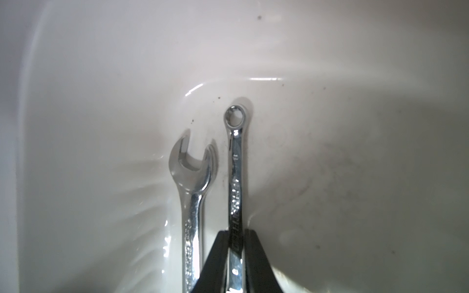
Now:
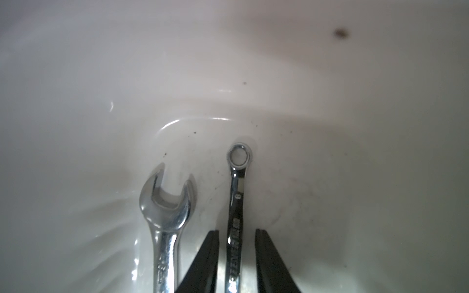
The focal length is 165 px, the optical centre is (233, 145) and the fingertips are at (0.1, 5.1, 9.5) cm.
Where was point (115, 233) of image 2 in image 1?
[149, 190]
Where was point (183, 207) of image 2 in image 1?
[204, 170]
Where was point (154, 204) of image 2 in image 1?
[181, 167]
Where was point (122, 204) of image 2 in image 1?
[155, 166]
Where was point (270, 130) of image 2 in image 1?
[299, 92]
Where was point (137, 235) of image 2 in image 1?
[169, 195]
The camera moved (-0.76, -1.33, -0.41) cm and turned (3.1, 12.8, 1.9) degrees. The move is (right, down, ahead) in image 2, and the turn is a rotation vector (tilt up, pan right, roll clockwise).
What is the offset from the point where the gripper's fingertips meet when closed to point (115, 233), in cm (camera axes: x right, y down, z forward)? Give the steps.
Match in image 1: (149, 190)
Lens distortion: small, but non-square pixels can throw off triangulation
Depth ≈ 10.5 cm
Right of the camera ≈ -7.6 cm
Down from the camera ≈ 5.3 cm
From the fingertips = (right, down, depth) - fingertips = (-7.6, 5.3, 10.5) - (0.1, 5.1, 9.5) = (-7.7, 0.2, 1.0) cm
Between the fingers? no
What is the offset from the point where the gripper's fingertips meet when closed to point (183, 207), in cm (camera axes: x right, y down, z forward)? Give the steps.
Match in image 1: (204, 170)
Lens distortion: small, but non-square pixels can throw off triangulation
Depth ≈ 9.8 cm
Right of the camera ≈ -3.0 cm
Down from the camera ≈ 3.4 cm
From the fingertips = (right, down, depth) - fingertips = (-3.0, 3.4, 9.8) - (0.1, 5.1, 9.5) = (-3.1, -1.7, 0.3) cm
Between the fingers? maybe
